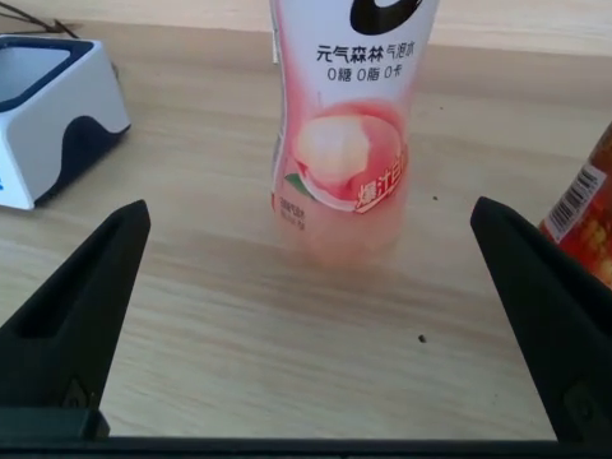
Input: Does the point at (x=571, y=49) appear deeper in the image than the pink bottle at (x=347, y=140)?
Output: yes
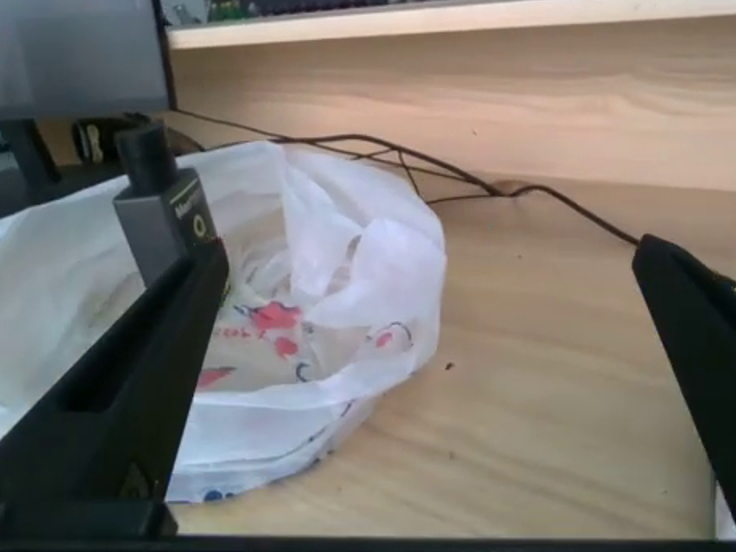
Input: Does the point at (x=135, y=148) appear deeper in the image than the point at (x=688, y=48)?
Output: no
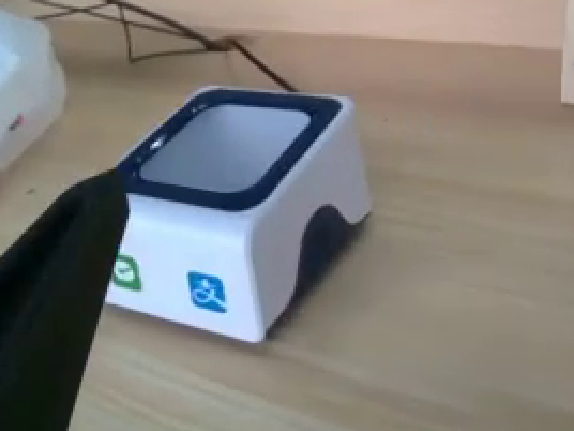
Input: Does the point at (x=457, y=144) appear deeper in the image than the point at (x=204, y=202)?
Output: yes
